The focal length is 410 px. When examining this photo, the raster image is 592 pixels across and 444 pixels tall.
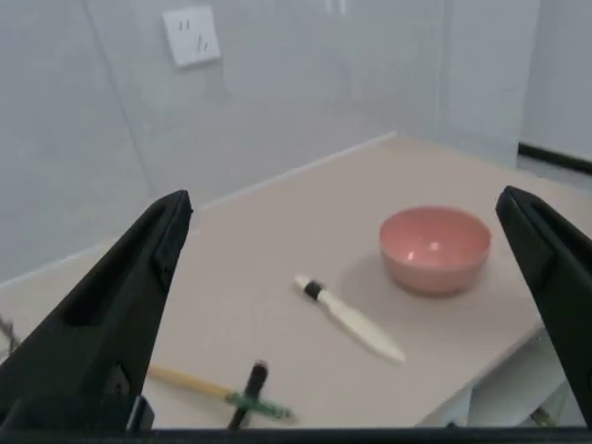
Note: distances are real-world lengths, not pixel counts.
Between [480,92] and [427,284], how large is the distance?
2.746ft

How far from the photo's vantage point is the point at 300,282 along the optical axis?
579mm

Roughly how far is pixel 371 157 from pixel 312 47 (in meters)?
0.28

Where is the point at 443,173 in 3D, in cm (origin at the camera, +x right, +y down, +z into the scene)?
(30.3, -9.9, 82.5)

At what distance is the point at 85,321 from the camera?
0.283 ft

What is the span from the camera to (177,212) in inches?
4.71

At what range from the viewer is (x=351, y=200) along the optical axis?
2.568 ft

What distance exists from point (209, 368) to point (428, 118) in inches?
33.19

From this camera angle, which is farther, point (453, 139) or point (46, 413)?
point (453, 139)

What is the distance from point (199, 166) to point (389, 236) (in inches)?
14.98

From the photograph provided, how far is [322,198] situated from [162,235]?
701mm

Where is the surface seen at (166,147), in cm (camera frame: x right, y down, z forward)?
(-21.9, -12.6, 70.5)

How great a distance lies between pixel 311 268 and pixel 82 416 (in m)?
0.56

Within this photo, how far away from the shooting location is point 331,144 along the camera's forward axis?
91.1 cm

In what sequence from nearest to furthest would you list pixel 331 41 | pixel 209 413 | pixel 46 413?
pixel 46 413 → pixel 209 413 → pixel 331 41

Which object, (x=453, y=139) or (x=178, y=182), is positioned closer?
(x=178, y=182)

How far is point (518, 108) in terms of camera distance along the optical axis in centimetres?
124.7

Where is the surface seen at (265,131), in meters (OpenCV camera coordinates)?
(-0.059, -0.176, 0.801)

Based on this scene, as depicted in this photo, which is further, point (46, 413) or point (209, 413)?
point (209, 413)

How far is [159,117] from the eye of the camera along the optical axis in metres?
0.68

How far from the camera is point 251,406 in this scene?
402 mm

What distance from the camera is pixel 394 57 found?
90.0 centimetres

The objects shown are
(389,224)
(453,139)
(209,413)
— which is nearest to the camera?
(209,413)
